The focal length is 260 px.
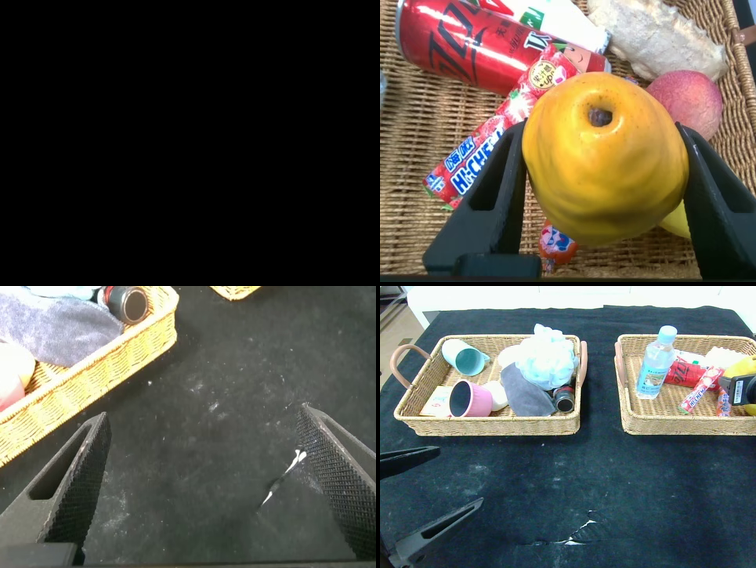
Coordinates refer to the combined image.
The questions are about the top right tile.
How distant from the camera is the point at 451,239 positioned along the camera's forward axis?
7.4 centimetres

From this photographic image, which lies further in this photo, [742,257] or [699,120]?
[699,120]

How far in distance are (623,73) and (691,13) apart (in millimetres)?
111

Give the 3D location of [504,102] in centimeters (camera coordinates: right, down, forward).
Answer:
(-4.1, -2.5, 17.1)

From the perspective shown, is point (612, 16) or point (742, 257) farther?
point (612, 16)

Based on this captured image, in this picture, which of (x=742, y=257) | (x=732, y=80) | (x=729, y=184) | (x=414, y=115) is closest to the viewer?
(x=742, y=257)

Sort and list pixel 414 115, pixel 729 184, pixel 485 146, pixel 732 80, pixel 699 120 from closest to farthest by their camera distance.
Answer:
pixel 729 184 < pixel 485 146 < pixel 699 120 < pixel 414 115 < pixel 732 80

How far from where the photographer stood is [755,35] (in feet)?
0.770

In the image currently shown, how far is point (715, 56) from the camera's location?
223 millimetres

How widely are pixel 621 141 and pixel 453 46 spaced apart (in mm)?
157

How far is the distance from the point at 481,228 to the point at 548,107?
1.74 inches

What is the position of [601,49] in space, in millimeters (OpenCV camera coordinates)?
(30, -81, 224)

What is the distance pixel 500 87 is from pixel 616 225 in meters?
0.147

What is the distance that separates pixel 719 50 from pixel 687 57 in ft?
0.096

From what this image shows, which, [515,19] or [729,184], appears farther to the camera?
[515,19]

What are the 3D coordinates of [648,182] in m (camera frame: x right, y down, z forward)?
(0.026, 0.013, 0.080)

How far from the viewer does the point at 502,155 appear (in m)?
0.109

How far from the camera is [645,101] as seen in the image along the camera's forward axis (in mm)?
81

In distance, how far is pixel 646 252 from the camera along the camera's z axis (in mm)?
207

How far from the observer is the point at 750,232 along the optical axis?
0.071 m

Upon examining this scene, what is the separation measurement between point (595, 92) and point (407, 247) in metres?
0.178

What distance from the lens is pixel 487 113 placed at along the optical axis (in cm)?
22.2

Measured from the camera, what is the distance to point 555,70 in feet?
0.555
